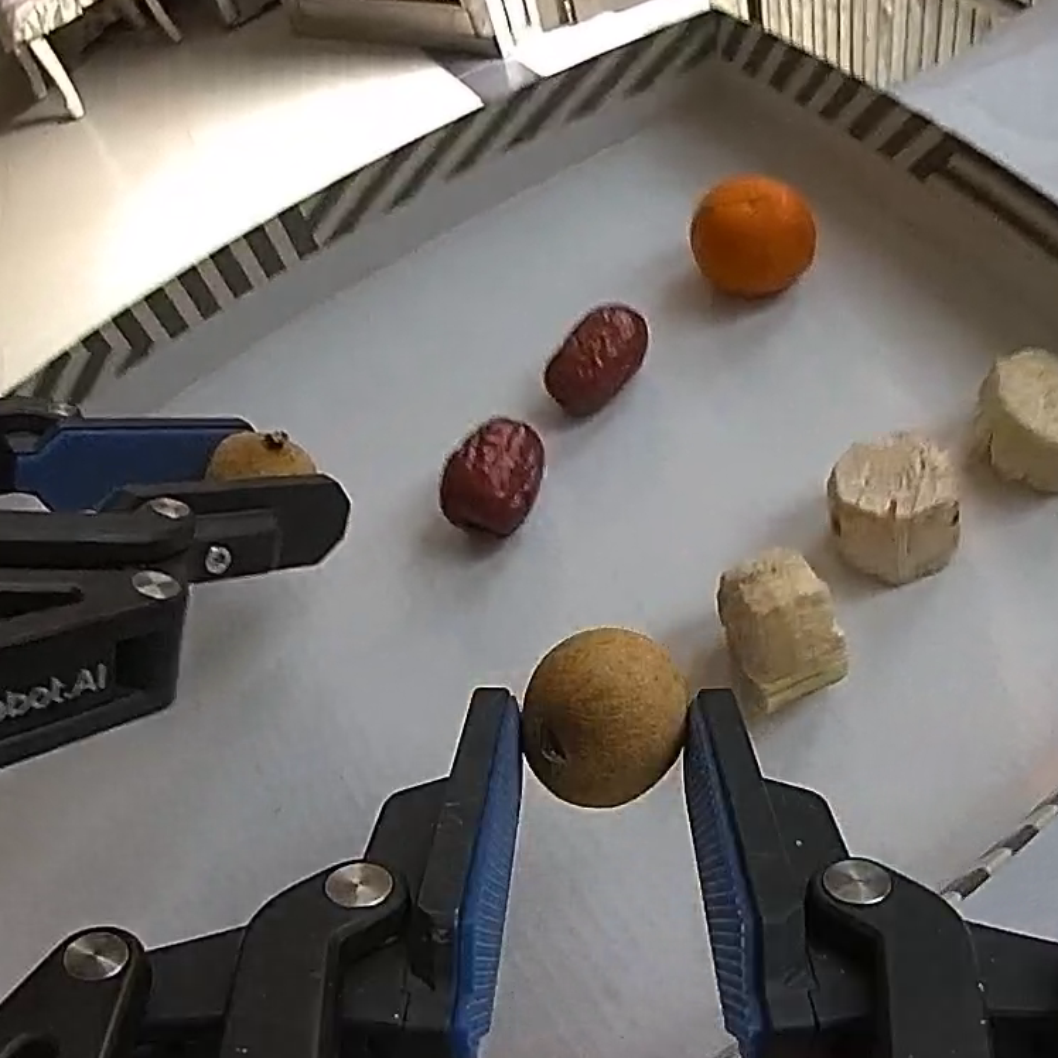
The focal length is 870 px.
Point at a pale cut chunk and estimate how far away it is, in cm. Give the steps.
Position in the image: (888, 484)
Edges: (889, 435), (897, 585)
Apparent size = sqrt((897 - 889)^2 + (585 - 435)^2) = 150 px
True size: about 3.0 cm
Depth = focal length * true size / apparent size = 870 * 3.0 / 150 = 17.4 cm
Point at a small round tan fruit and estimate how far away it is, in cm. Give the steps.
Position in the image: (606, 702)
Edges: (593, 806), (614, 628)
Apparent size = sqrt((614 - 593)^2 + (806 - 628)^2) = 179 px
True size: about 2.5 cm
Depth = focal length * true size / apparent size = 870 * 2.5 / 179 = 12.2 cm
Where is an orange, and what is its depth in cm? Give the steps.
Position in the image: (747, 235)
Edges: (690, 236), (816, 236)
Apparent size = 816 - 690 = 126 px
True size: about 3.2 cm
Depth = focal length * true size / apparent size = 870 * 3.2 / 126 = 22.1 cm
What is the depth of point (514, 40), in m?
1.773
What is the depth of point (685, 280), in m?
0.228
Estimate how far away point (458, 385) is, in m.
0.222
